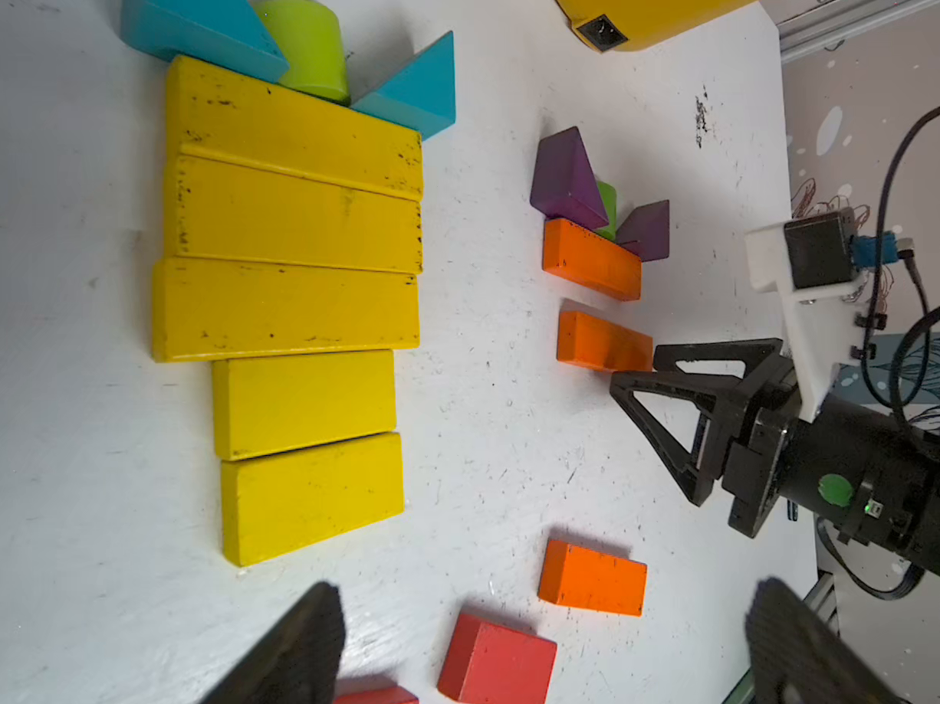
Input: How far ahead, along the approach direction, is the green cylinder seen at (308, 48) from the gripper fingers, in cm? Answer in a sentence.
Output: Ignoring sideways offset, the green cylinder seen at (308, 48) is ahead of the fingertips along the tool axis by 14.8 centimeters.
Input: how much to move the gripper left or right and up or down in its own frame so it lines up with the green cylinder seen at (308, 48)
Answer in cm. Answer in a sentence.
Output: The alignment correction needed for the green cylinder seen at (308, 48) in the end effector's frame is 8.6 centimeters left and 8.3 centimeters up.
